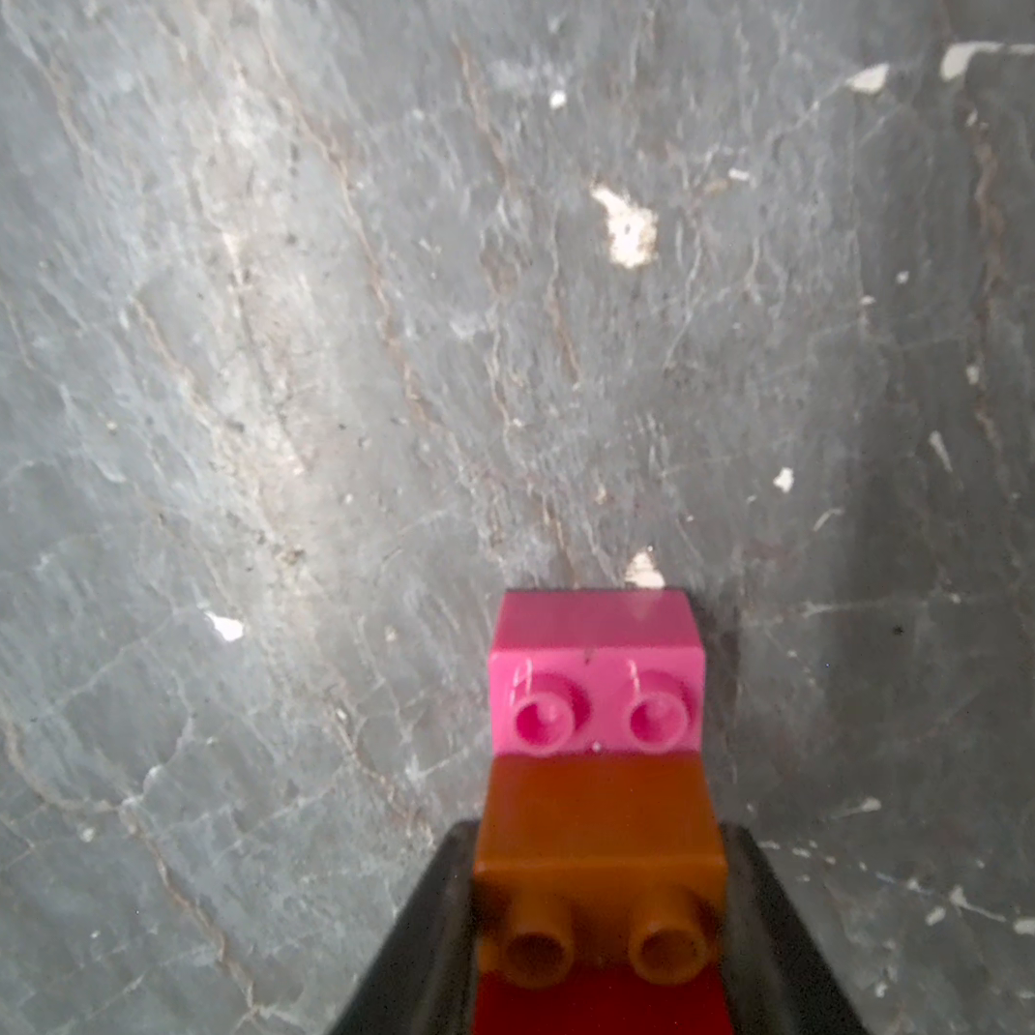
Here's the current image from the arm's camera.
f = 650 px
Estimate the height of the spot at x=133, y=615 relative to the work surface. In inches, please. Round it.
0 in.

